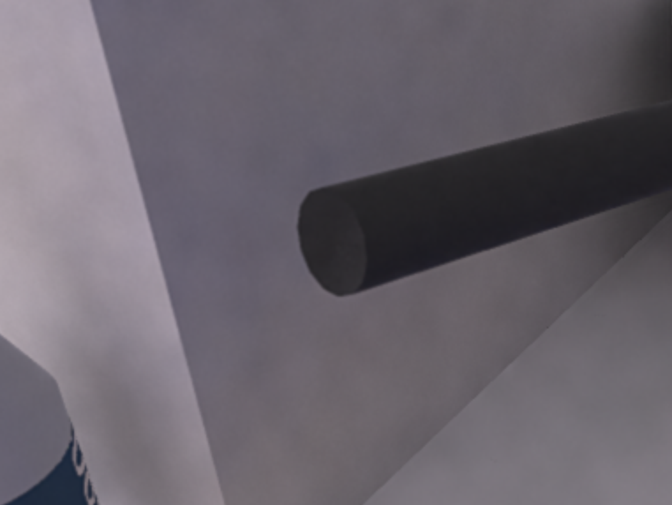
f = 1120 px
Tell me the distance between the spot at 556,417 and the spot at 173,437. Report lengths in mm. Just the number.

127

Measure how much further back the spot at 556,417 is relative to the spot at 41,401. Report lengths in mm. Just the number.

88

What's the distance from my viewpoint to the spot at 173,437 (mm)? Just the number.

276

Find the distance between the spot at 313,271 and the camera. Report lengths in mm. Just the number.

225

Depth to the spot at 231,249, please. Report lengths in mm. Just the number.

259

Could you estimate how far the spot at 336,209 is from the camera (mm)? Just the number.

214

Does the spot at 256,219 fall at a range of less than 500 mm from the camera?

yes

